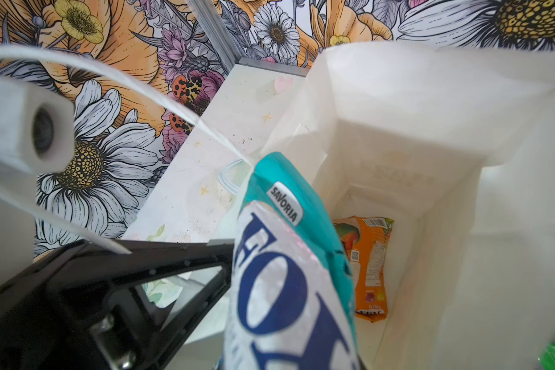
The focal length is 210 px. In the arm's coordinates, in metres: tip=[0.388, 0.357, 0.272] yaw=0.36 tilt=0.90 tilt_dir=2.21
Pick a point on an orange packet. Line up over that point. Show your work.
Orange packet: pixel (364, 233)
Going straight down, the gripper lands at: (340, 294)
Gap right in the picture: about 0.045 m
Gap up in the picture: about 0.076 m
Picture right, in the arm's axes = (cos(yaw), sin(yaw)) = (cos(0.36), sin(0.36)) = (0.936, 0.352)
Picture up, in the arm's axes = (-sin(yaw), cos(yaw)) = (-0.352, 0.936)
Move = gap right * picture right + gap up * picture up = 0.045 * (0.936, 0.352) + 0.076 * (-0.352, 0.936) = (0.015, 0.087) m
Target = tip + move = (0.388, 0.357) + (0.015, 0.087) = (0.403, 0.444) m
Distance to move = sqrt(0.015^2 + 0.087^2) = 0.088 m
Lined up to begin with (within 0.02 m)? 0.088 >= 0.02, so no
